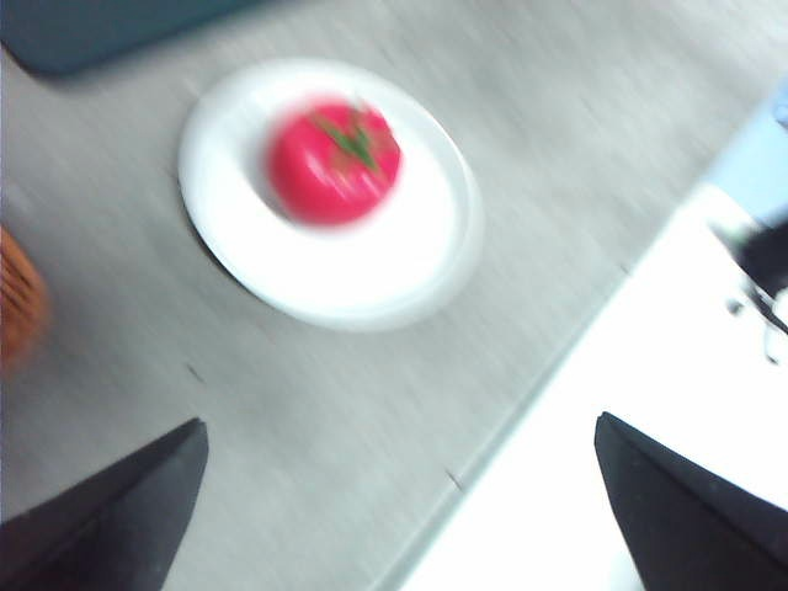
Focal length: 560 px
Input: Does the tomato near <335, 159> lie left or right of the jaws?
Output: The answer is left.
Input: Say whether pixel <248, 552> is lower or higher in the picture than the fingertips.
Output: Pixel <248, 552> is lower in the picture.
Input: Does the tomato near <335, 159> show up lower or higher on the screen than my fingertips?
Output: The tomato near <335, 159> is higher in the photo.
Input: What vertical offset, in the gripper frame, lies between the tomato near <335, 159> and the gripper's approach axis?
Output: A correction of 34 mm up.
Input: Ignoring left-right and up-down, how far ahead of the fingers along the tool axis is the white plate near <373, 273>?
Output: 231 mm more.
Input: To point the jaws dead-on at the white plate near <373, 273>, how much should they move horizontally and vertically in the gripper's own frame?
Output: It's 20 mm left and 40 mm down in the gripper's frame.
